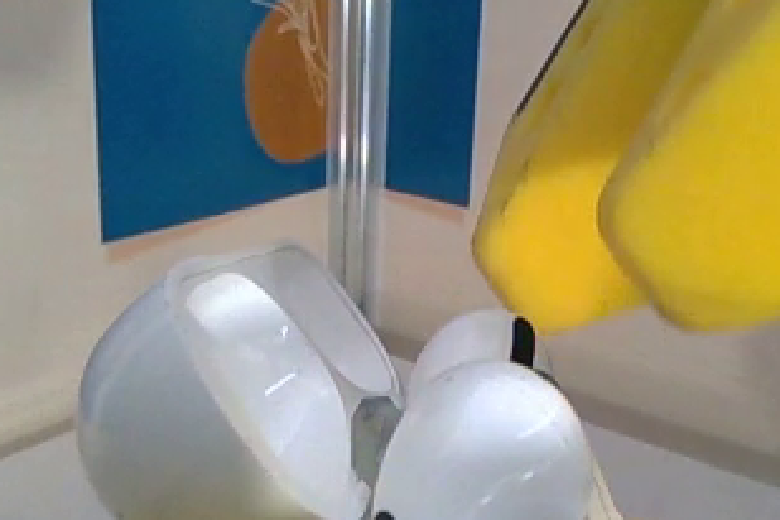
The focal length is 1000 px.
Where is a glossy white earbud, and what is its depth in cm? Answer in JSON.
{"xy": [480, 498], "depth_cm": 6.3}
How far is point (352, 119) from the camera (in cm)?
93.5
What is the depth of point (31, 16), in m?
0.663
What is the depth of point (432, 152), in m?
0.918
